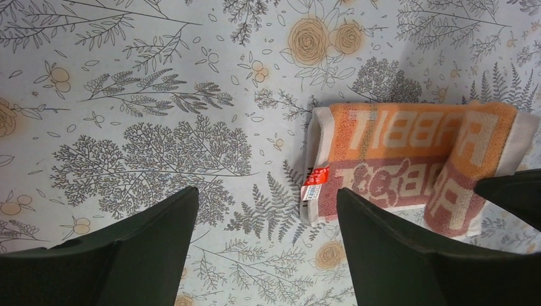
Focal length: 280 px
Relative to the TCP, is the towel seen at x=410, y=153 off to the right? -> Yes
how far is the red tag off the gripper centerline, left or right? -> 46 millimeters to the right
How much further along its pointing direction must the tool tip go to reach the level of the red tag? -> 67 millimeters
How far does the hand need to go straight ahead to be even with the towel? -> 120 millimeters
